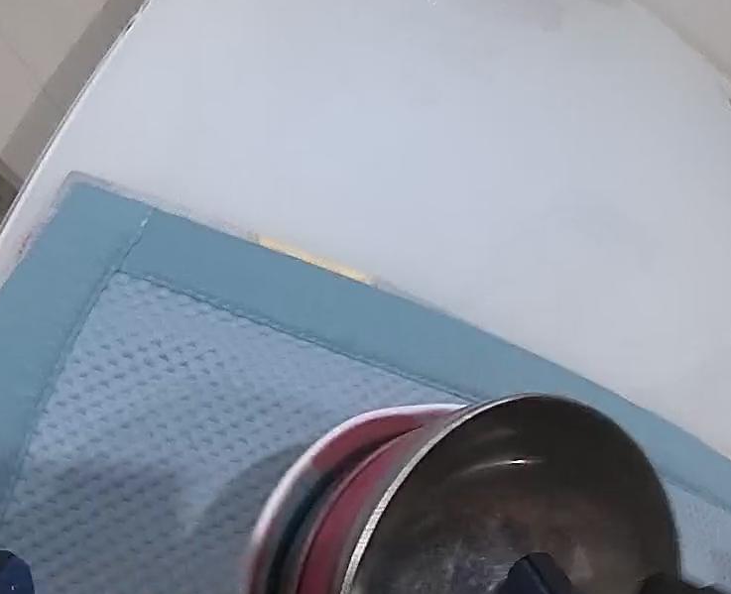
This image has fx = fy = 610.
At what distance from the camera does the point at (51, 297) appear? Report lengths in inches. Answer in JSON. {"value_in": 8}
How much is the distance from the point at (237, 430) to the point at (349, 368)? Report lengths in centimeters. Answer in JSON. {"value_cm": 5}
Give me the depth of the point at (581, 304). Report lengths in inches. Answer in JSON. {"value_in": 13}
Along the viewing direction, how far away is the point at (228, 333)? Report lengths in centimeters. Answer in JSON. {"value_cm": 22}
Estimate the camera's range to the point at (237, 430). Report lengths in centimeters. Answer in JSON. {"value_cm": 21}
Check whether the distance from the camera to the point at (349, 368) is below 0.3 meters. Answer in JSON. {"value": true}
